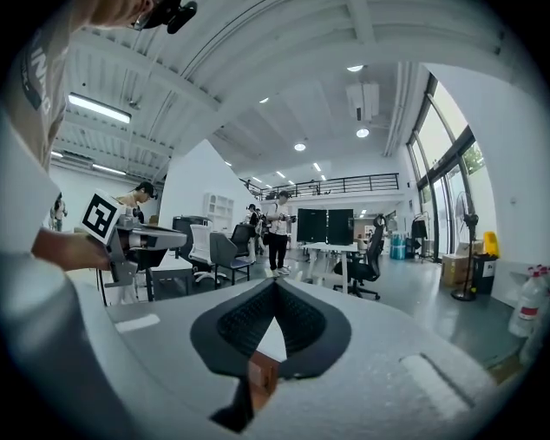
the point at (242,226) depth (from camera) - 86.1in
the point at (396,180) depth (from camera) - 165.1in
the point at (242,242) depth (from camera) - 89.4in
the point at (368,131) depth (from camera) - 146.3in
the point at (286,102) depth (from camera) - 151.3in
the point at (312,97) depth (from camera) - 136.1in
